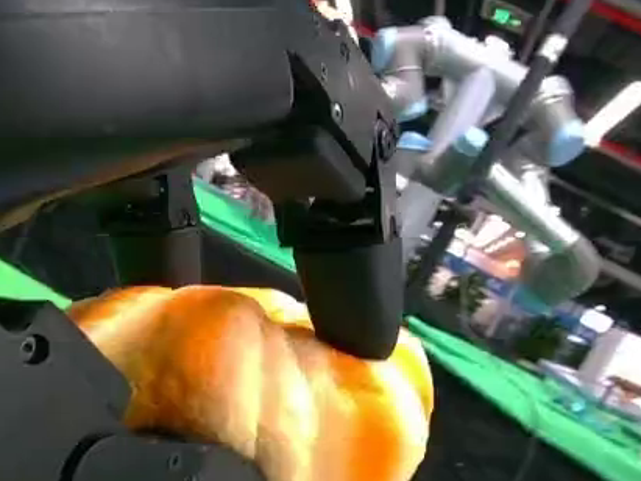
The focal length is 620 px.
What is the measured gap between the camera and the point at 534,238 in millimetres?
1494

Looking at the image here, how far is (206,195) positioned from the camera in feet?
3.46

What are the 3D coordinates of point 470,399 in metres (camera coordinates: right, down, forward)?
(0.192, 0.205, 0.781)

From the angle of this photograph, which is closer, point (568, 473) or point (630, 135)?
point (568, 473)

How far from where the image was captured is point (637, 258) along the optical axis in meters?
5.68

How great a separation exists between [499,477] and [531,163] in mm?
1153

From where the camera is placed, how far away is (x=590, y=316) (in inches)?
225.13

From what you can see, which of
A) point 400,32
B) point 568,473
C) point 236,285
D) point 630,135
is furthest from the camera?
point 630,135

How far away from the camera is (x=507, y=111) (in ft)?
2.60

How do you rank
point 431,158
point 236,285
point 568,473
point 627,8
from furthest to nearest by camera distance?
point 627,8 → point 431,158 → point 236,285 → point 568,473

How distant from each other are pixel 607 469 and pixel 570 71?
5302 mm

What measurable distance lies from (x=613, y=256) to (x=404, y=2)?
298.5cm

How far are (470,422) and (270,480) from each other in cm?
70.5

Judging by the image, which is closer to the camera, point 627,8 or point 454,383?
point 454,383

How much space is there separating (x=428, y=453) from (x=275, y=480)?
707mm

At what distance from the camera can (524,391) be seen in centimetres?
84.4

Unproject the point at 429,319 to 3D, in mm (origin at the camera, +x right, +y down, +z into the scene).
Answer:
(184, 135, 1038)

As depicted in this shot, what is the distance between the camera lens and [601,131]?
18.713 ft

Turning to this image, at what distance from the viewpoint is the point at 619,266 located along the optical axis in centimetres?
570.7

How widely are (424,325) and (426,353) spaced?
14.7 centimetres

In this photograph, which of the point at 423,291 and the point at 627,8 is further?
the point at 627,8

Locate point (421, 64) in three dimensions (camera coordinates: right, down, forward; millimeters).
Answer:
(284, -493, 1780)

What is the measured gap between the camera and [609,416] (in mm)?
1104
